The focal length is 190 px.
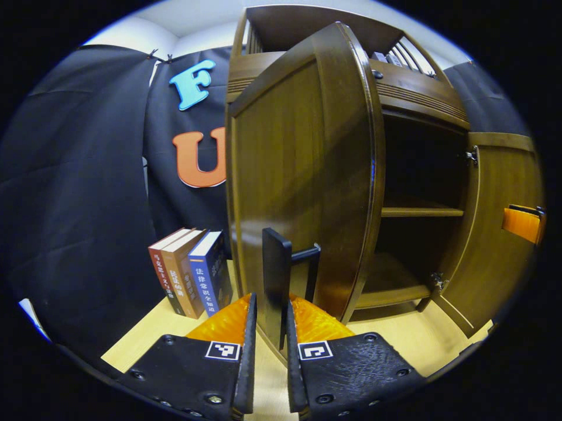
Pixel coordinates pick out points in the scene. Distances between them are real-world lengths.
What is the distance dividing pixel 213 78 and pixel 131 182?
68.4 centimetres

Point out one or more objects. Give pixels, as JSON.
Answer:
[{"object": "dark handle", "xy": [277, 275]}]

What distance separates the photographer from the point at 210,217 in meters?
0.793

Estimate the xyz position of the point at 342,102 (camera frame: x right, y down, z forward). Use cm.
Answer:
(4.0, -7.8, 9.5)

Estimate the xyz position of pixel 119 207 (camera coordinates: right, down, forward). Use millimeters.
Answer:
(-680, -18, 574)

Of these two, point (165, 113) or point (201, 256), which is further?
point (165, 113)

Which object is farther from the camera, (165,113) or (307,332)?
(165,113)

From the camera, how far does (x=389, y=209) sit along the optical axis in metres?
0.308

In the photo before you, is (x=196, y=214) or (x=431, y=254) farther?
(x=196, y=214)

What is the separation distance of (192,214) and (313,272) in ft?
2.578

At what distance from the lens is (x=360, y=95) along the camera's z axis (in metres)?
0.082

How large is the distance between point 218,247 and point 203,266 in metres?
0.104

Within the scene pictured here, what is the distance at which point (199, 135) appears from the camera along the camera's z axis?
0.679 meters

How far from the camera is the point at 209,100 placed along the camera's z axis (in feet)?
2.197

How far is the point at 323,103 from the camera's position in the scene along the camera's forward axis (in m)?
0.108

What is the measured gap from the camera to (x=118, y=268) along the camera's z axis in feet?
1.796

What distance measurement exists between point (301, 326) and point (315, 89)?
0.579ft

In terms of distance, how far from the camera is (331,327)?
0.081 metres
